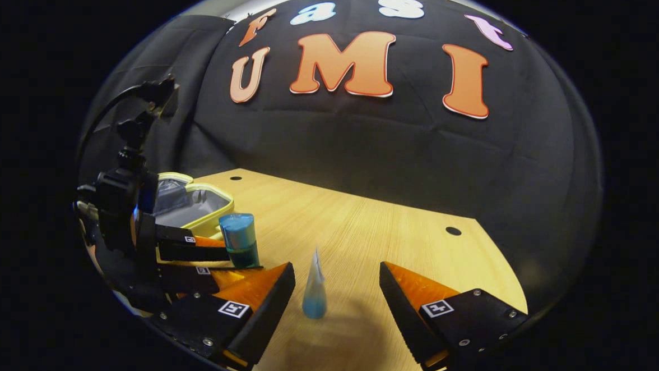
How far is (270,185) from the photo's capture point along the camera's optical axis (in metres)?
0.642

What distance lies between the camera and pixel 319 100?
54.4 cm

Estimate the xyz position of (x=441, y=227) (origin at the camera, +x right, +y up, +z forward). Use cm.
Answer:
(33.7, -14.2, 45.4)

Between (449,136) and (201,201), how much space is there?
76.0cm

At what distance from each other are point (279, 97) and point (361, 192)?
505 millimetres

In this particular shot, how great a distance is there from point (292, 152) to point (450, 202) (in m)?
0.606

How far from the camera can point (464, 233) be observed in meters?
0.415

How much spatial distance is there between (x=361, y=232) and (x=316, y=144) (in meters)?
0.372

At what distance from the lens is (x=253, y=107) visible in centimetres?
64.3

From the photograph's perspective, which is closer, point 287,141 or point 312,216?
point 312,216

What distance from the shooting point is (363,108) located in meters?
0.502

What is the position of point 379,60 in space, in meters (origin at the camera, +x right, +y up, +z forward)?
(0.149, 0.439, 0.416)

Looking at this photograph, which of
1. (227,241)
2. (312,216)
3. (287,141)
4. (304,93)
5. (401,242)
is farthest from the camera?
(287,141)

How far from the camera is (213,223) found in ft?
0.958

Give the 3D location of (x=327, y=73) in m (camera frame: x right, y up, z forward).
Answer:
(-0.010, 0.422, 0.494)

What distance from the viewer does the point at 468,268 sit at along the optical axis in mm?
273

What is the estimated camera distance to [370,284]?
0.258m

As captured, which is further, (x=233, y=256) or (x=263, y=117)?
(x=263, y=117)

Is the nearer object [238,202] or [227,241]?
[227,241]

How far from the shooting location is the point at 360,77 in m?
0.462

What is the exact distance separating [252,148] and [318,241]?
571 millimetres

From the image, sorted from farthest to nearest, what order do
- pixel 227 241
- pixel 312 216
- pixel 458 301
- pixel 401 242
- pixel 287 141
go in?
pixel 287 141, pixel 312 216, pixel 401 242, pixel 227 241, pixel 458 301

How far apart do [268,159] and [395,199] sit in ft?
1.727
